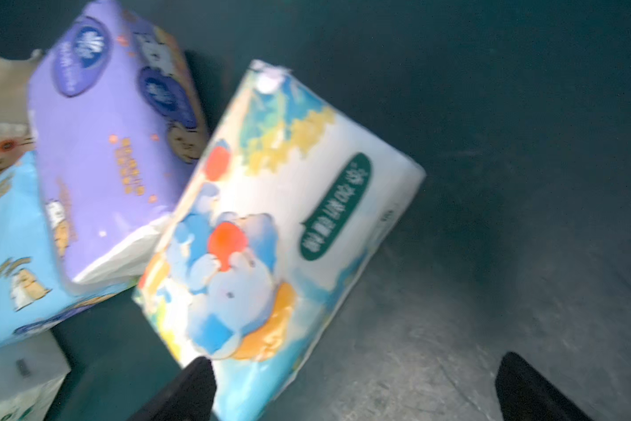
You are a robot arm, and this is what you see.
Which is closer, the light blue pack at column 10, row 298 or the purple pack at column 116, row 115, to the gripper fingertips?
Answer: Looks like the purple pack.
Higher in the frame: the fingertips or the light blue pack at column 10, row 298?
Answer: The light blue pack at column 10, row 298 is higher in the frame.
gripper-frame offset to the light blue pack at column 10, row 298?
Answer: Shift 9.2 inches to the left, 2.0 inches down and 3.7 inches forward.
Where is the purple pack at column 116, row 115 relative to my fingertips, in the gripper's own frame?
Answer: The fingertips will meet the purple pack at column 116, row 115 after a gripper-frame move of 5.5 inches to the left, 2.3 inches up and 4.5 inches forward.
